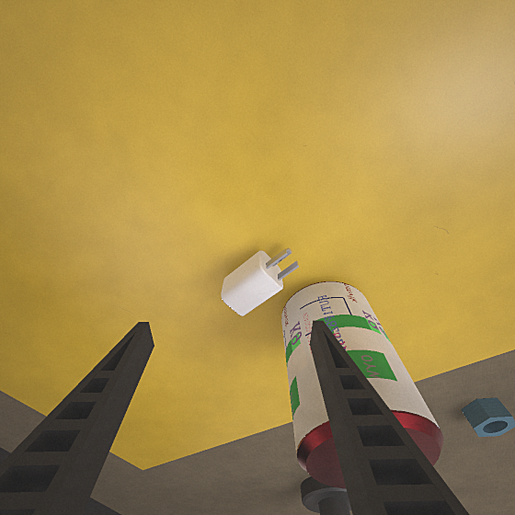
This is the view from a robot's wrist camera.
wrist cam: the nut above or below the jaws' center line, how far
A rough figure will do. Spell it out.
Down eighteen centimetres

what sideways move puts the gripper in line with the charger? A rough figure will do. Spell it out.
Right one centimetre

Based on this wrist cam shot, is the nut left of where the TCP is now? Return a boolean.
False

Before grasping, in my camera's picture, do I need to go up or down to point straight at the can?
Down

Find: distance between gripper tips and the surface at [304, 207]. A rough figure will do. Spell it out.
Ten centimetres

